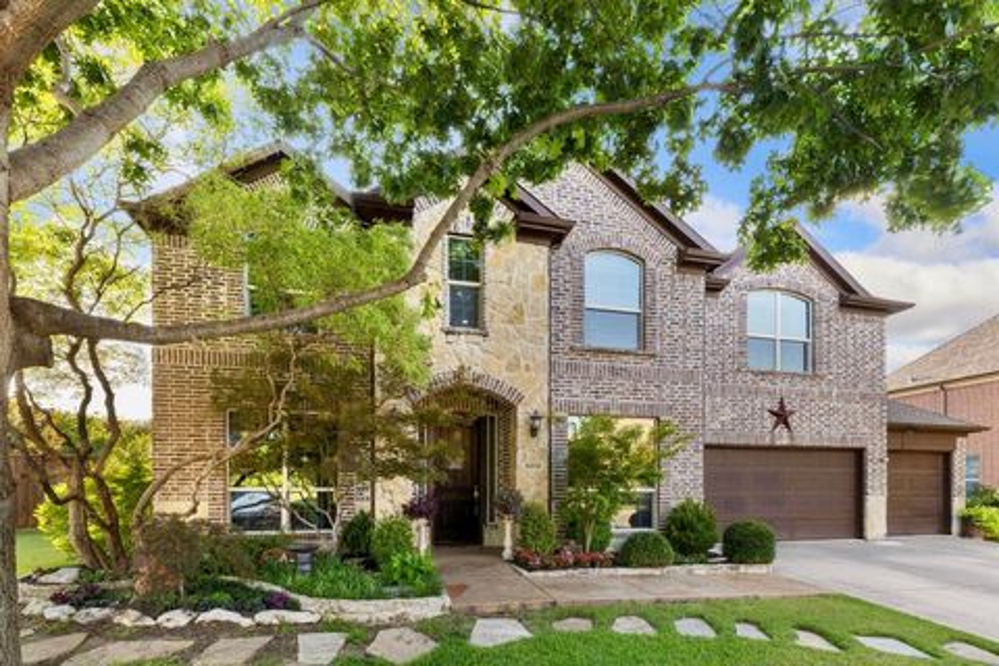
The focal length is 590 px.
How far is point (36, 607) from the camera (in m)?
7.010
